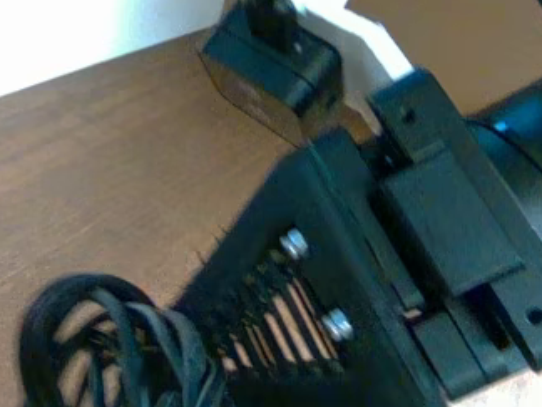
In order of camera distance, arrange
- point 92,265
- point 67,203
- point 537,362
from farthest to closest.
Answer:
point 67,203 > point 92,265 > point 537,362

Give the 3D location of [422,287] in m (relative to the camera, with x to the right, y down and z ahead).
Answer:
(0.032, 0.018, 0.119)

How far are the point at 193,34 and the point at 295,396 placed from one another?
3.008 ft

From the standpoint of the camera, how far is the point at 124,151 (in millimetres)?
645

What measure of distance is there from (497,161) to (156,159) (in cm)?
55.4

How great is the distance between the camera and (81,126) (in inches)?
25.87

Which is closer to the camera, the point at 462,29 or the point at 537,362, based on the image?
the point at 537,362

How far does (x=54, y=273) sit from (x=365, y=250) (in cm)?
41.6

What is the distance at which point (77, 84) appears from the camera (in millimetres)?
730

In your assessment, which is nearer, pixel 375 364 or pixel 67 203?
pixel 375 364

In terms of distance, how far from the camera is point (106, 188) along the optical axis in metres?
0.583

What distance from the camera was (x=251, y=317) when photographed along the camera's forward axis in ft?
0.459

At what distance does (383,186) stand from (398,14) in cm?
83.5

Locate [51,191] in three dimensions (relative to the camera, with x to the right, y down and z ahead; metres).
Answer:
(-0.232, -0.013, 0.551)

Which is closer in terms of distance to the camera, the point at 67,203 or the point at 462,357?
the point at 462,357

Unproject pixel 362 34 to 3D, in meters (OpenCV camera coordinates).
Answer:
(0.024, -0.046, 0.153)

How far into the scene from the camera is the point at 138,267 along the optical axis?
1.672ft

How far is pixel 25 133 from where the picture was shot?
61.2 centimetres

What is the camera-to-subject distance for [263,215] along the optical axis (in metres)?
0.132

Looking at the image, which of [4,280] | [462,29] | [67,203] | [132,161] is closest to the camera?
[4,280]

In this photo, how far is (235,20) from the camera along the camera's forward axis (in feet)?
0.547

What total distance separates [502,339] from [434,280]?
0.063 feet

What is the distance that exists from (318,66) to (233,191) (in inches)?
19.43
